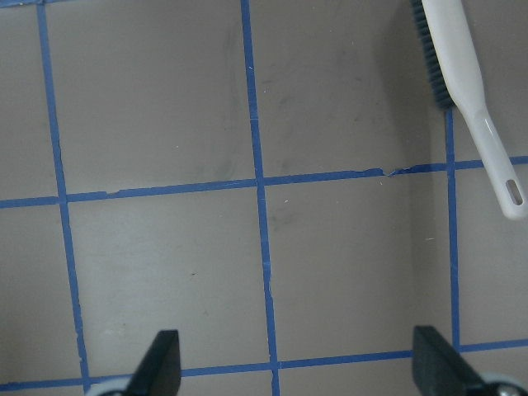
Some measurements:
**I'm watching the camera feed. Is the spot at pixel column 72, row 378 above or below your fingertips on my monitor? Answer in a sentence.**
In the photo, the spot at pixel column 72, row 378 is below the fingertips.

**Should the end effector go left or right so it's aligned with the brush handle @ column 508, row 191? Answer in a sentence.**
The brush handle @ column 508, row 191 is positioned to the gripper's right.

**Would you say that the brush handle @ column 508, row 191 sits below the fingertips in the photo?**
No.

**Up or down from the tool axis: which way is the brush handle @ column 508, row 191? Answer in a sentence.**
To aim directly at the brush handle @ column 508, row 191, the end effector must shift, in its own frame, up.

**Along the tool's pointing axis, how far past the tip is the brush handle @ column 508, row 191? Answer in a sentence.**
The along-axis distance from the fingertips to the brush handle @ column 508, row 191 works out to 24.0 cm.

